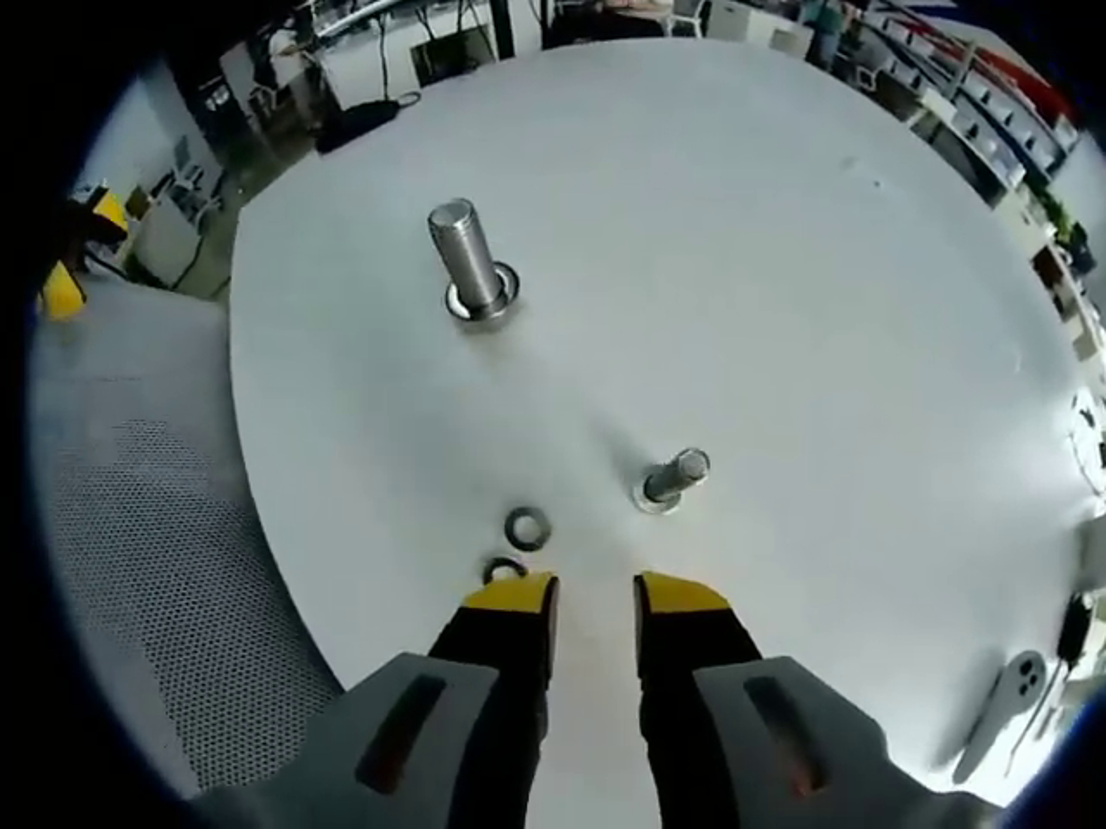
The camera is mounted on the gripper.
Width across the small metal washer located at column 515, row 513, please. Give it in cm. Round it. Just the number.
2
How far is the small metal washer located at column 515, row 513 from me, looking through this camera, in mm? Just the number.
145
